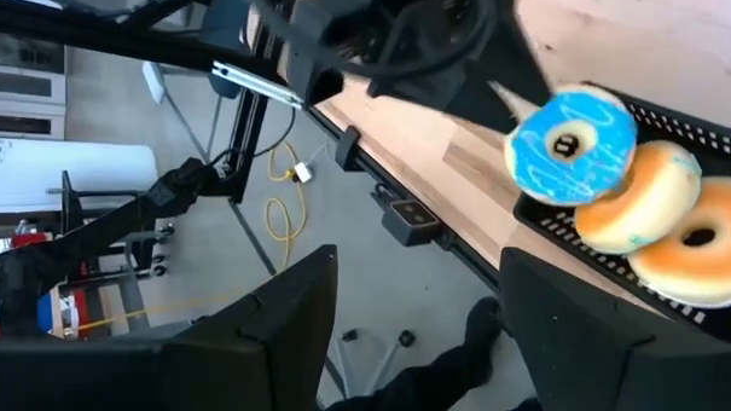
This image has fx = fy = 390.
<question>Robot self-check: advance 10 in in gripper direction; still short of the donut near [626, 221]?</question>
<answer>No</answer>
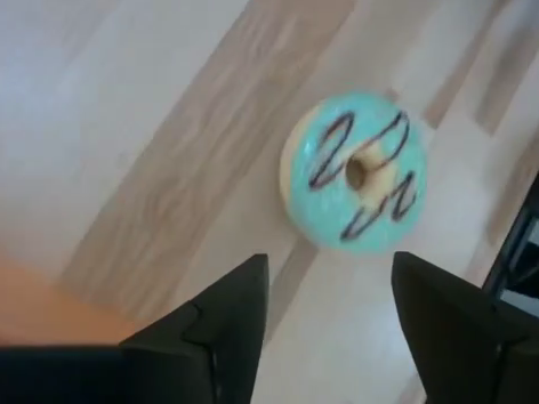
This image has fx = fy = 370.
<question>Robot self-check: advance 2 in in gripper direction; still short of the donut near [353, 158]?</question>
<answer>Yes</answer>
